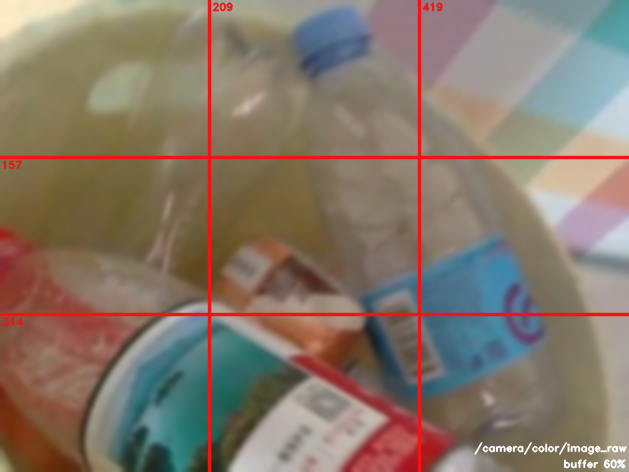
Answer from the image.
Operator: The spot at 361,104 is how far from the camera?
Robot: It's 32.3cm away.
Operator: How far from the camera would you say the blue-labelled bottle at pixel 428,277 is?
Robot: The blue-labelled bottle at pixel 428,277 sits about 30.0cm away.
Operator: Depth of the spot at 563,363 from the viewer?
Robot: That's 32.6cm.
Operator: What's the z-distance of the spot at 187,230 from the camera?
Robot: Somewhere near 32.2cm.
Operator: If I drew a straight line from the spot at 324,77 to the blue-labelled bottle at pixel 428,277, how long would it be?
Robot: Best guess: 9.5cm.
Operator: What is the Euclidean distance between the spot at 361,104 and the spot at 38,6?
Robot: I'd say 29.0cm.
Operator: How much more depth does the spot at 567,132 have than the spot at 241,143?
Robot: Estimated 38.0cm.
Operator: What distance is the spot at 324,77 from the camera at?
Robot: I'd estimate 32.8cm.
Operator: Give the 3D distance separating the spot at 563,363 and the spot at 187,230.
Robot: It comes to 17.0cm.
